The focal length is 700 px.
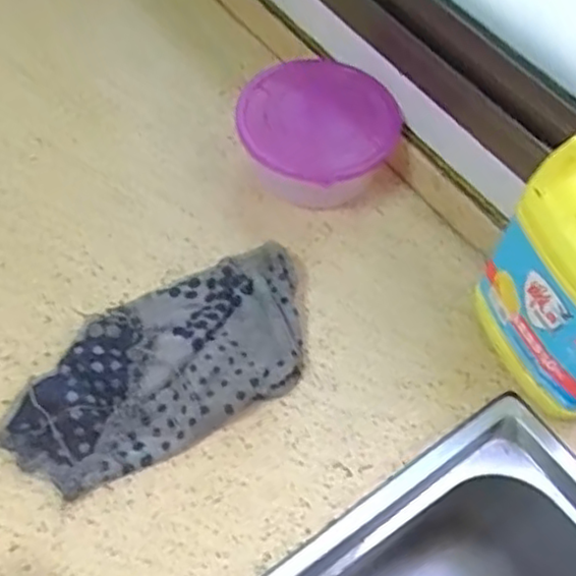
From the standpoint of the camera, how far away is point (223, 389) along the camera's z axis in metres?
0.583

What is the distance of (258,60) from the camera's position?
82.1cm

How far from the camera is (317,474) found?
574 millimetres

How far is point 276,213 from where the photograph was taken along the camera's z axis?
712 millimetres

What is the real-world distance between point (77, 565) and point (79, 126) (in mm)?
461

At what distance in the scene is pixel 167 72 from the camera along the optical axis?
2.706 feet

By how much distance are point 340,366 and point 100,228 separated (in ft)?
0.902

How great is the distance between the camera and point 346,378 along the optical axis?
625mm

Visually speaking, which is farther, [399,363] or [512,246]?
[399,363]

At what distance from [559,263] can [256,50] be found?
471mm

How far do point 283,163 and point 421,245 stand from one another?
167 millimetres

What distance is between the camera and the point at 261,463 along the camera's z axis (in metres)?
0.577

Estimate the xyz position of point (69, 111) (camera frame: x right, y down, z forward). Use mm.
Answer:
(-241, -195, 786)

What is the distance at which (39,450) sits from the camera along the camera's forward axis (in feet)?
1.857

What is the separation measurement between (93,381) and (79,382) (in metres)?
0.010

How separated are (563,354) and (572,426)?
0.122 metres

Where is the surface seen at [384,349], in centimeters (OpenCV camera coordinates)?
(8.8, 5.6, 64.1)

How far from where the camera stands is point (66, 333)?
636 millimetres

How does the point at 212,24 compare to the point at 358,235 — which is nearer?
the point at 358,235

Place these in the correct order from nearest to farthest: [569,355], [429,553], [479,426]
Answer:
[569,355] < [479,426] < [429,553]

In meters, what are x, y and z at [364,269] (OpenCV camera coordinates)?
(0.075, -0.018, 0.689)

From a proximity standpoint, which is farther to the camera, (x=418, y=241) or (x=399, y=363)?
(x=418, y=241)

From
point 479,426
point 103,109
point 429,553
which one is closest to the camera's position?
point 479,426
